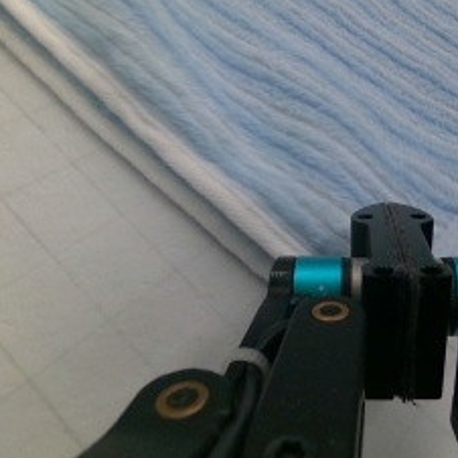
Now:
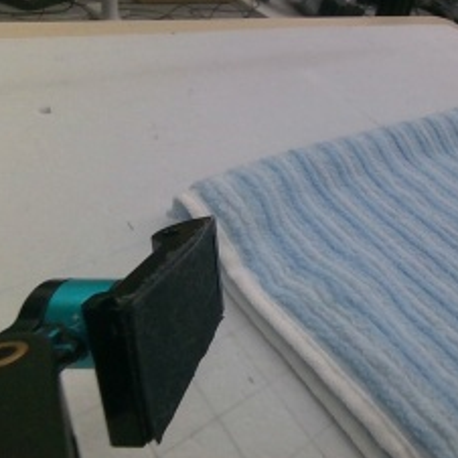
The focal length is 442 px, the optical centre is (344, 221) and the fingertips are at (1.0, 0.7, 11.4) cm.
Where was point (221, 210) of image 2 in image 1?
out of view
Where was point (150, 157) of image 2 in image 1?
out of view
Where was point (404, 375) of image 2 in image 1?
[139, 42]
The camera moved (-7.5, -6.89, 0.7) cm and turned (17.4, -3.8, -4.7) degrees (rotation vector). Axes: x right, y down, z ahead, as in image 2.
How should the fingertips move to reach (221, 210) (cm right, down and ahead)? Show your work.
In image 1: out of view, so can't triangulate
Depth by eye ≈ 20.2 cm
Right of the camera = (x - centre x) · depth / focal length = (221 - 344) · 20.2 / 442 = -5.6 cm
Down from the camera = (y - centre y) · depth / focal length = (210 - 221) · 20.2 / 442 = -0.5 cm
From the fingertips = (right, down, depth) - fingertips = (-5.6, -0.5, 20.2) - (1.0, 0.7, 11.4) = (-6.6, -1.2, 8.8) cm
Between the fingers? no
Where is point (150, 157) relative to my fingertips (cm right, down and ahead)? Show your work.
In image 1: out of view, so can't triangulate
Depth by eye ≈ 22.8 cm
Right of the camera = (x - centre x) · depth / focal length = (150 - 344) · 22.8 / 442 = -10.0 cm
Down from the camera = (y - centre y) · depth / focal length = (157 - 221) · 22.8 / 442 = -3.3 cm
From the fingertips = (right, down, depth) - fingertips = (-10.0, -3.3, 22.8) - (1.0, 0.7, 11.4) = (-11.0, -4.0, 11.4) cm
Between the fingers? no
